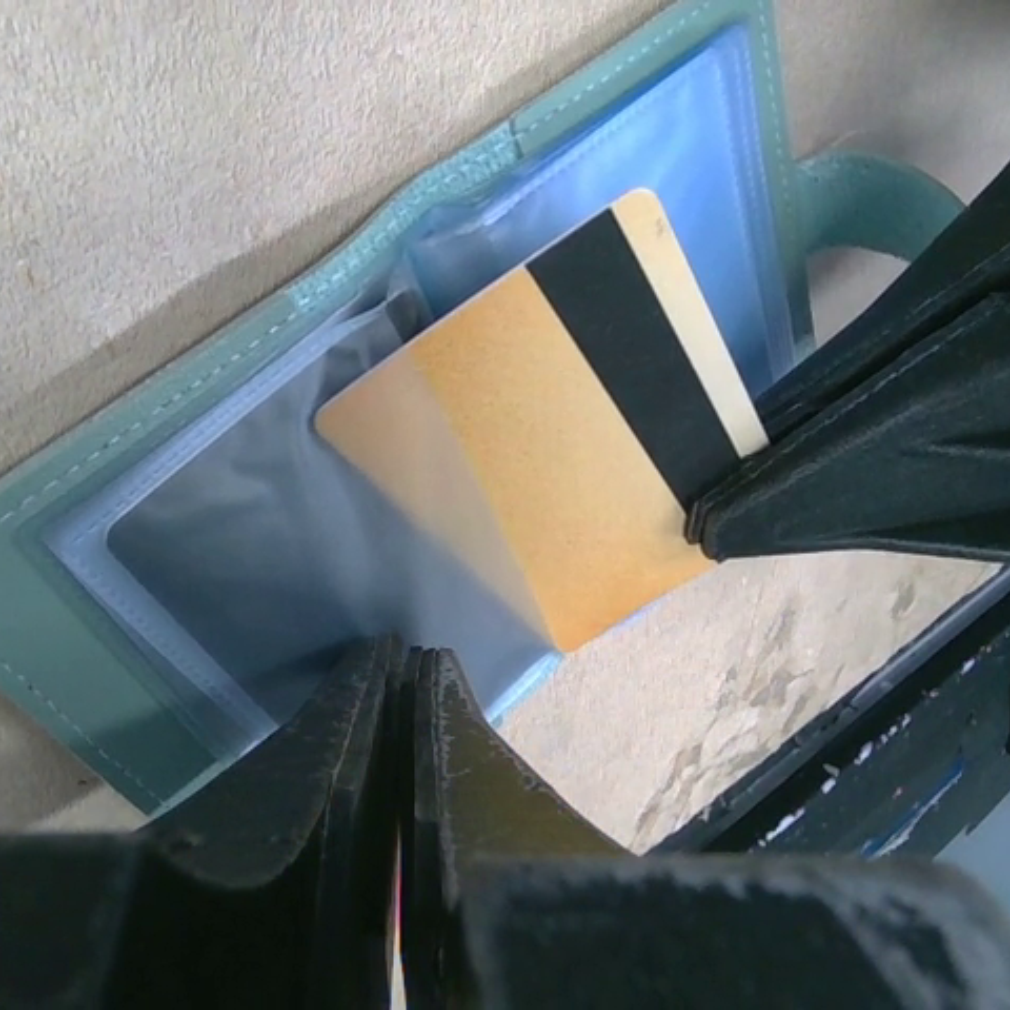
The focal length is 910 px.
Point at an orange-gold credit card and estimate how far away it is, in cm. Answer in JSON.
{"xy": [554, 419], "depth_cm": 13.8}
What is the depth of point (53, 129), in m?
0.101
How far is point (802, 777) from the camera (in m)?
0.304
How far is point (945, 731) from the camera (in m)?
0.361
